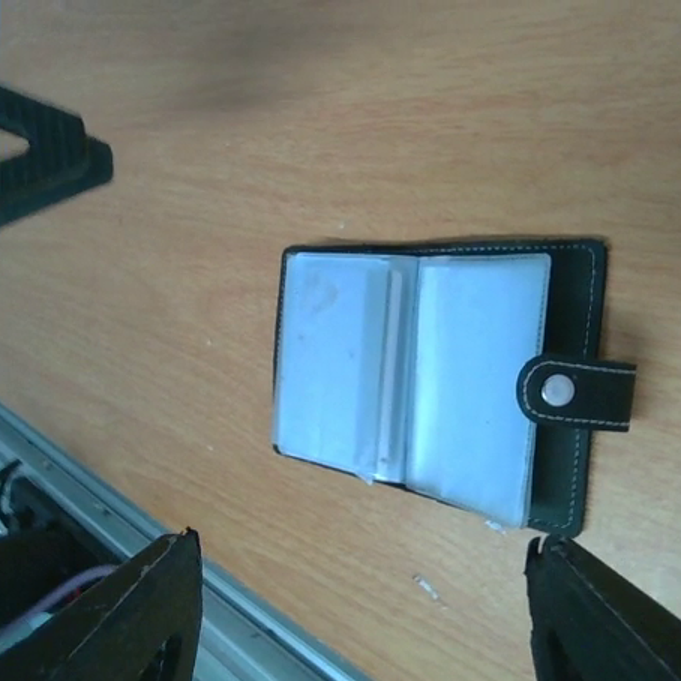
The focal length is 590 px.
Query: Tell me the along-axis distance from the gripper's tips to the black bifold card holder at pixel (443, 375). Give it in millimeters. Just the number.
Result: 132
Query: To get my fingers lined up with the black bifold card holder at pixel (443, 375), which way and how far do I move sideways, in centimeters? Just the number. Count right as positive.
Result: 3.0
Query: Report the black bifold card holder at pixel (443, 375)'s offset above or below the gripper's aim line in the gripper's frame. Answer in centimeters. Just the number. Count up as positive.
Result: -3.5
